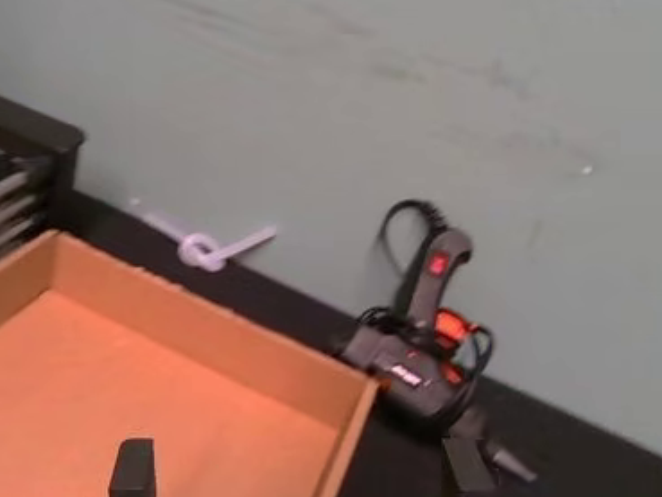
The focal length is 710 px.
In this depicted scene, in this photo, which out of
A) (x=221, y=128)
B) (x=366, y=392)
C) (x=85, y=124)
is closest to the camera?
(x=366, y=392)

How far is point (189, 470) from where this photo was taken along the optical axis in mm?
329

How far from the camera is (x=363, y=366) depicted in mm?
385

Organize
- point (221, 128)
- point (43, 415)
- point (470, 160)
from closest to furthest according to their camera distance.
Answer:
point (43, 415) → point (470, 160) → point (221, 128)

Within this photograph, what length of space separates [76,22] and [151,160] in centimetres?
10.3

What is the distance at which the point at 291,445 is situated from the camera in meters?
0.36

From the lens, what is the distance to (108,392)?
0.35 metres

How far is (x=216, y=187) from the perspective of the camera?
0.47 m

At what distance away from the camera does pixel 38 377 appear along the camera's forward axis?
1.137 feet

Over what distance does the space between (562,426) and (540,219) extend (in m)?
0.13

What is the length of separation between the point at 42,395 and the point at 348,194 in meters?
0.21

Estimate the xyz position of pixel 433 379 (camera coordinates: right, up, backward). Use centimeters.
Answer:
(5.5, -7.1, -38.9)

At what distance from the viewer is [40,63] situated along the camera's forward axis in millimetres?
478

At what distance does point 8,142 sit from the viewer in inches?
15.03

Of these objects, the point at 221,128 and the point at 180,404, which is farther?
the point at 221,128

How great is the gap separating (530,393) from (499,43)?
220 mm

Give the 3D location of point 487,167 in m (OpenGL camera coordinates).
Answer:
(0.087, 0.045, -0.407)

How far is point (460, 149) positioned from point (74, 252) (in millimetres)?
226

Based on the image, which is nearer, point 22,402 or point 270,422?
point 22,402

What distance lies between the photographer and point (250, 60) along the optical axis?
426 millimetres

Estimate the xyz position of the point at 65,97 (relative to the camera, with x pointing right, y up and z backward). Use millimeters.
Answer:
(-187, 106, -483)

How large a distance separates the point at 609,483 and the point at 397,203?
0.660 ft

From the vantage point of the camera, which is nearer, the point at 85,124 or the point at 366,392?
the point at 366,392
